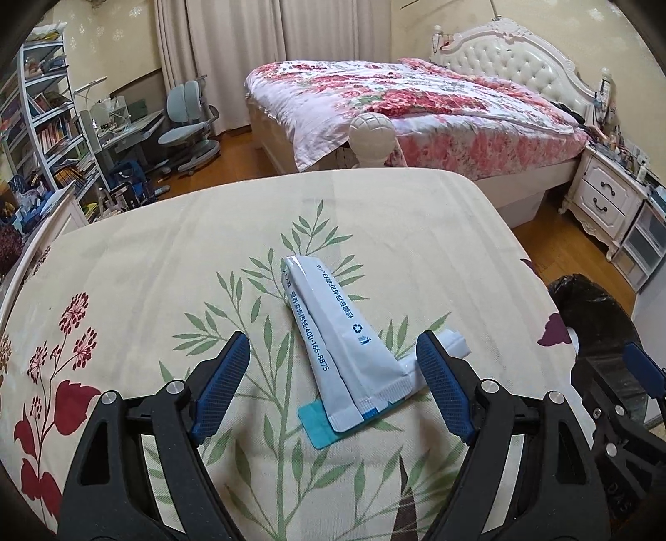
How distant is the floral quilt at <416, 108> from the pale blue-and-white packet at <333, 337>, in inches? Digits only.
23.0
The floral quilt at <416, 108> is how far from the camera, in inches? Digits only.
19.3
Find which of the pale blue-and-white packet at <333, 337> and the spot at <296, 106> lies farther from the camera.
spot at <296, 106>
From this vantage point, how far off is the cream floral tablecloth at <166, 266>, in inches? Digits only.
7.4
